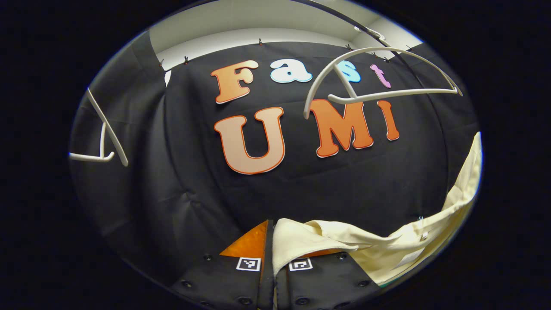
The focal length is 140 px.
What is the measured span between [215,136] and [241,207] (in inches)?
15.28

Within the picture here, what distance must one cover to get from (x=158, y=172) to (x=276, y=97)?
0.659 m

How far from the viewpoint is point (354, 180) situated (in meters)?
0.551

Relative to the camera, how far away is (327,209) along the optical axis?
0.550 metres

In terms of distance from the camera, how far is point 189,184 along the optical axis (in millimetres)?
553

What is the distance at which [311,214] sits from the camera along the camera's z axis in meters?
0.552

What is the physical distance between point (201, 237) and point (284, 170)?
0.553 m

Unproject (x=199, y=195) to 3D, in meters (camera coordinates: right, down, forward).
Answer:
(-0.357, 0.206, 0.560)

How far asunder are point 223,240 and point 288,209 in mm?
397

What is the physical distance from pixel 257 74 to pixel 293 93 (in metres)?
0.237

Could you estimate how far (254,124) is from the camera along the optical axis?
0.574m

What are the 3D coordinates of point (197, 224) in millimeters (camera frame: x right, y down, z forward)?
(-370, 373, 513)

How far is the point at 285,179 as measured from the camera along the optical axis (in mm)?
562

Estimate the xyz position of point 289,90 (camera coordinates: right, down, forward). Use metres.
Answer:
(0.074, -0.364, 0.588)

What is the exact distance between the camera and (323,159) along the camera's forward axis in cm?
55.7

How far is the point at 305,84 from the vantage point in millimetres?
590

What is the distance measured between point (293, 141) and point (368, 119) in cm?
41.5

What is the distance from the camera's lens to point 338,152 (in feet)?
1.823
